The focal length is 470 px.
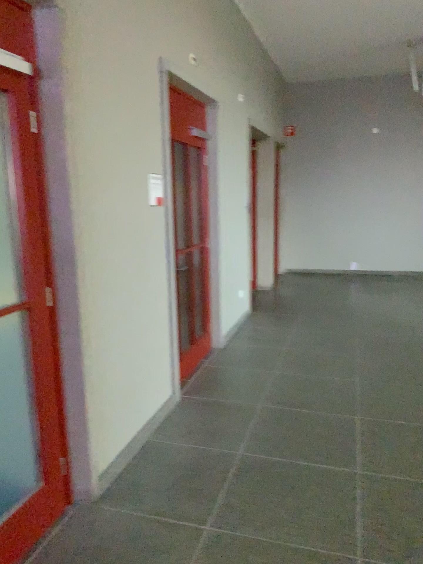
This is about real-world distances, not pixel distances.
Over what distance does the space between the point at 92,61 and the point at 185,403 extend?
7.87ft

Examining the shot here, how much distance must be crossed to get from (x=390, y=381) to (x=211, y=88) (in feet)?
9.75

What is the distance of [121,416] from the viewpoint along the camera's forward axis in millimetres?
2740

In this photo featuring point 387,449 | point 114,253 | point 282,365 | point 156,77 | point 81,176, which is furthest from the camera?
point 282,365

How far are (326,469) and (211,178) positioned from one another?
2.75 metres

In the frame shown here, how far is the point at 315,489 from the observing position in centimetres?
249

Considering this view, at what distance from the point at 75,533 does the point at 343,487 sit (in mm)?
1388

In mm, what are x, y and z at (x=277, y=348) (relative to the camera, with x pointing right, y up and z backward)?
(684, -738, -4770)

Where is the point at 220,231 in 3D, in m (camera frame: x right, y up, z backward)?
(0.10, 0.45, -4.69)

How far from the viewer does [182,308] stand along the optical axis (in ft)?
12.9

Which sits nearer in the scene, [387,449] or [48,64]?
[48,64]

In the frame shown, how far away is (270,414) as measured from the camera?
11.0 ft

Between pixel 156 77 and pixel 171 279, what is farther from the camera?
pixel 171 279

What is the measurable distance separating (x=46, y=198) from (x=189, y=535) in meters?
1.69

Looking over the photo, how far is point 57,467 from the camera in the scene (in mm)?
2287

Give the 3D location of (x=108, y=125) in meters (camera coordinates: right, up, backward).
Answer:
(-0.55, 0.80, -2.50)

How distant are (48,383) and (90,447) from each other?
0.47 meters

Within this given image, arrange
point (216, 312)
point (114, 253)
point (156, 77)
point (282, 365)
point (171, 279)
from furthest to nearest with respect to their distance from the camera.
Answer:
point (216, 312), point (282, 365), point (171, 279), point (156, 77), point (114, 253)

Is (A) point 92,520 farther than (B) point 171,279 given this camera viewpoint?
No

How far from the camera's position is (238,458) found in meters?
2.80

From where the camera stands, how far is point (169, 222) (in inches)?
131

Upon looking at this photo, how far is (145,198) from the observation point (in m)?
3.00

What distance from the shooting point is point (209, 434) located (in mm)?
3078
